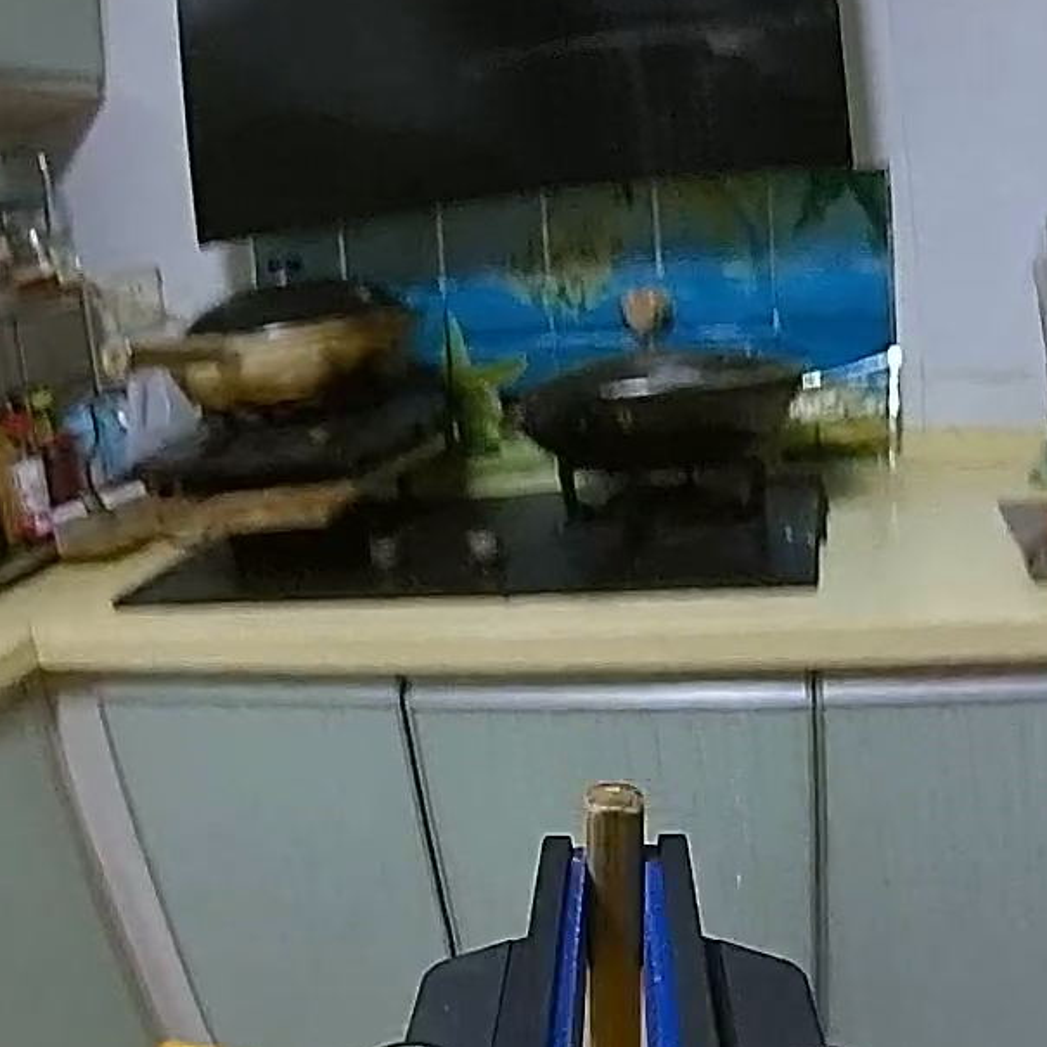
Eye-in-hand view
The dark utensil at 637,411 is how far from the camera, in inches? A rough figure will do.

Roughly 38 in.

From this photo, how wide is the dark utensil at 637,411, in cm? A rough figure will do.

Roughly 11 cm.

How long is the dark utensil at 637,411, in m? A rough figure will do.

Roughly 0.27 m.

